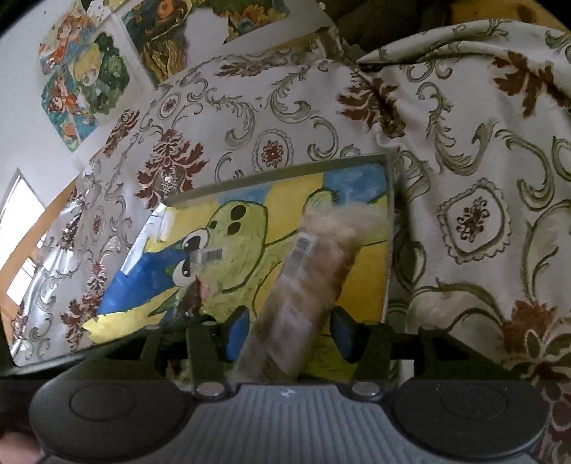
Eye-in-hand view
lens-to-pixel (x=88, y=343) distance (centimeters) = 28.4
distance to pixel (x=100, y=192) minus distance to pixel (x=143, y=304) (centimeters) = 16.4
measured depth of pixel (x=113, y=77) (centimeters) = 67.3
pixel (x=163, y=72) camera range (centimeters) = 70.3
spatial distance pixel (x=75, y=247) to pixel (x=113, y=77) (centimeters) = 69.0
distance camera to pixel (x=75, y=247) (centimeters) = 47.1
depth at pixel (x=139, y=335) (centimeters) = 7.9
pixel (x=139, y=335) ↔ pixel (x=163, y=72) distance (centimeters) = 97.9
